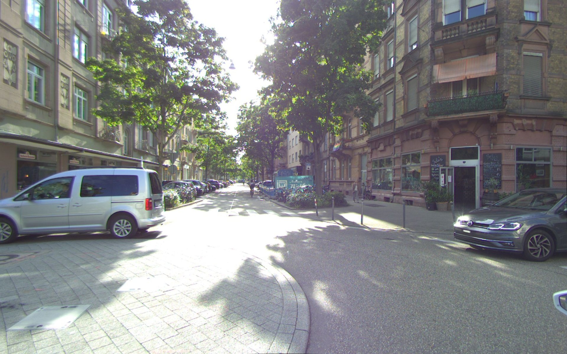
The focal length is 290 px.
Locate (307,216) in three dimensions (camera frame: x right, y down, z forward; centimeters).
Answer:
(94, 157, 1265)

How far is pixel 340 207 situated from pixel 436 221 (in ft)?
19.0

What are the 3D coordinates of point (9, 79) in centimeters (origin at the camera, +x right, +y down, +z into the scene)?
(-1201, -418, 1267)

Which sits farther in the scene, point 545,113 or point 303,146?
point 303,146

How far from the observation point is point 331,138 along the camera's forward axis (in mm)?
32569

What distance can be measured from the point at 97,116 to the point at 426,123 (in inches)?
835

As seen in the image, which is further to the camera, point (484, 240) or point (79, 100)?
point (79, 100)

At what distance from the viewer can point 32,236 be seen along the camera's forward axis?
24.2 ft

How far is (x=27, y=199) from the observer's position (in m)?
6.99

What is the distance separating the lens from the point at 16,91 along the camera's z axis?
12921 millimetres

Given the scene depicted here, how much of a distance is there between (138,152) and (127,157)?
17.1ft

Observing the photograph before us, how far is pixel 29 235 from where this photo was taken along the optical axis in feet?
24.7

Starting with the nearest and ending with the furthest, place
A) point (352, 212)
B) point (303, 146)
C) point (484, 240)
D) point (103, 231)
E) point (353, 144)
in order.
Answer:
point (484, 240), point (103, 231), point (352, 212), point (353, 144), point (303, 146)

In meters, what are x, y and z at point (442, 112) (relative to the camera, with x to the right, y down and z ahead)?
(7.76, -3.16, 14.38)

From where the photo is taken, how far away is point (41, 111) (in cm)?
1478

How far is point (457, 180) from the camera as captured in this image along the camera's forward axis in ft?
64.3

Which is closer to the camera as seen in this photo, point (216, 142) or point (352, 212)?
point (352, 212)

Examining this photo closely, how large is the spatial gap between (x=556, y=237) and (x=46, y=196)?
1139 cm

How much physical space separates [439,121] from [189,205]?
48.2 ft

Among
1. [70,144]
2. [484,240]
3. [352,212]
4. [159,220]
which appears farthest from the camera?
[70,144]

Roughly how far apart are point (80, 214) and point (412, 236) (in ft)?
28.6

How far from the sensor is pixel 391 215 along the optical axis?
40.7 feet

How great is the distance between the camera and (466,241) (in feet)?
22.0
